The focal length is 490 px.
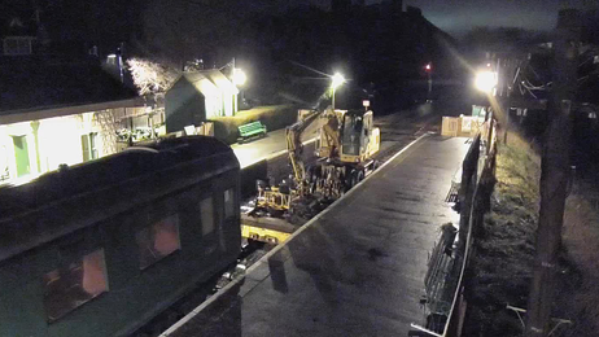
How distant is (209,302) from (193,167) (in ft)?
9.86

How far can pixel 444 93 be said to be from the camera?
6401cm

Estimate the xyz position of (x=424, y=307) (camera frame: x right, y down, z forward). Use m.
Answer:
(2.50, 2.81, 10.06)

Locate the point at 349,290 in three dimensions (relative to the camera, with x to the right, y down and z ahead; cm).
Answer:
(107, 266, 1074)

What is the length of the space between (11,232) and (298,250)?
737 centimetres

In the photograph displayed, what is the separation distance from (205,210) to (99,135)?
1013 centimetres

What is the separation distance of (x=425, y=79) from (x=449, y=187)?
55.6 meters

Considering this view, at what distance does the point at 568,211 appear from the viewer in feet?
73.1

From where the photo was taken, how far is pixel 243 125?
29.7 m

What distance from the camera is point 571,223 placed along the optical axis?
68.0ft

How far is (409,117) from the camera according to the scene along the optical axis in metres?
41.5

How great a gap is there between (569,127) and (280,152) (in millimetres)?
20940

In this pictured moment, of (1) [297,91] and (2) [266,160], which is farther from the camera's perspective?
(1) [297,91]

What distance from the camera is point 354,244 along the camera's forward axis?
13.4 m

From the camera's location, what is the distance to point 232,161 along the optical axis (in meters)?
12.5

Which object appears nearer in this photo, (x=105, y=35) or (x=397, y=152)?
(x=397, y=152)

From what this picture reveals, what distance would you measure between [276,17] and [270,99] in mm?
21605

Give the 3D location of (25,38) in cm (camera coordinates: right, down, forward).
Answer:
(-1377, -655, 2409)

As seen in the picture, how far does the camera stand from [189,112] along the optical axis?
28.5 metres

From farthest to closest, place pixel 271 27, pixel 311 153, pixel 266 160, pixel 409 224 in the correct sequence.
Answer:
1. pixel 271 27
2. pixel 311 153
3. pixel 266 160
4. pixel 409 224

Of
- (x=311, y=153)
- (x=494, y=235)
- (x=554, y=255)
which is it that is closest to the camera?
(x=554, y=255)

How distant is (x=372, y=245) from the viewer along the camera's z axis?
526 inches

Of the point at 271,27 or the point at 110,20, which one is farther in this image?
the point at 271,27
